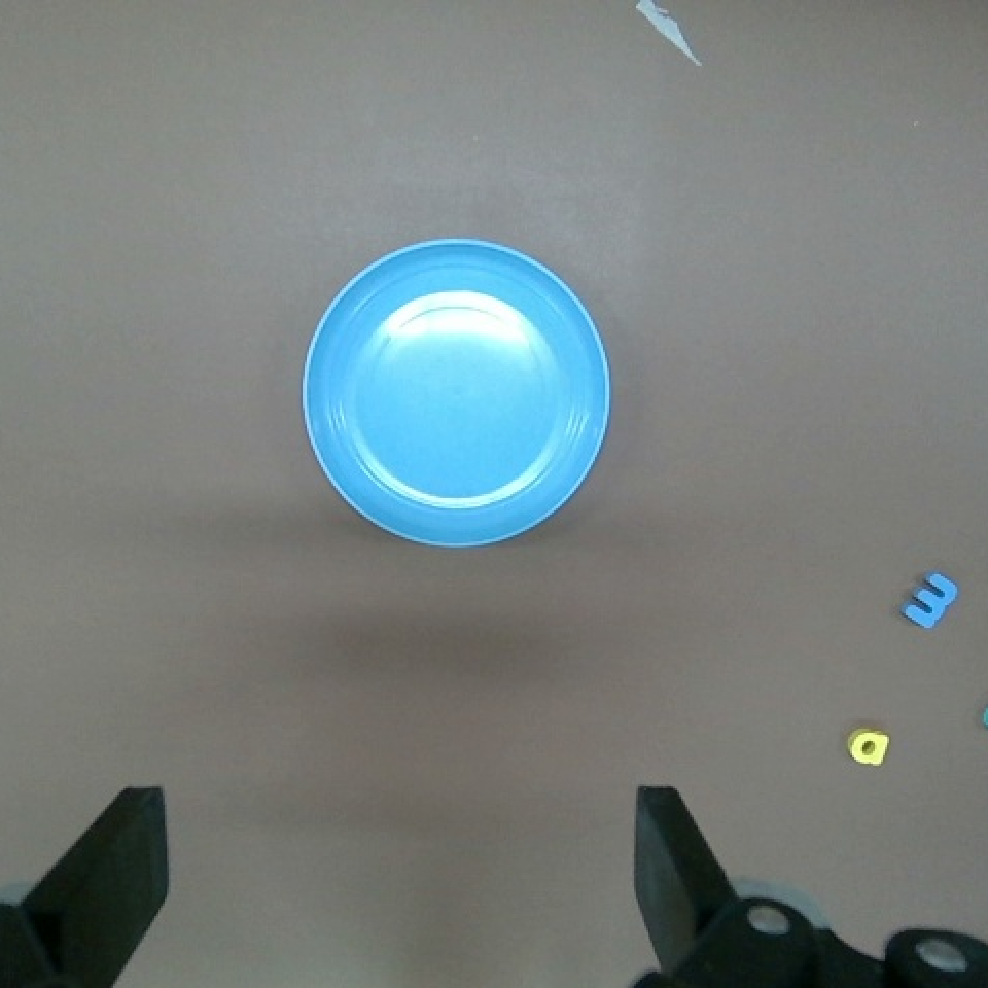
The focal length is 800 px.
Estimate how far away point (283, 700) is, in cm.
57.6
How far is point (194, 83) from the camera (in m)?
0.50
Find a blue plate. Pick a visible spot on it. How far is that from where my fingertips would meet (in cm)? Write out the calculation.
Where the fingertips would meet: at (403, 804), depth ~ 16.4 cm
Blue plate: at (457, 381), depth ~ 52.9 cm
Ahead = object depth - fingertip depth = 52.9 - 16.4 = 36.5 cm
Right of the fingertips ~ 1.4 cm
Down from the fingertips ~ -14.2 cm
Straight-line distance = sqrt(ahead**2 + right**2 + down**2) = sqrt(36.5**2 + 1.4**2 + (-14.2)**2) = 39.2 cm
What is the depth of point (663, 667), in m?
0.57
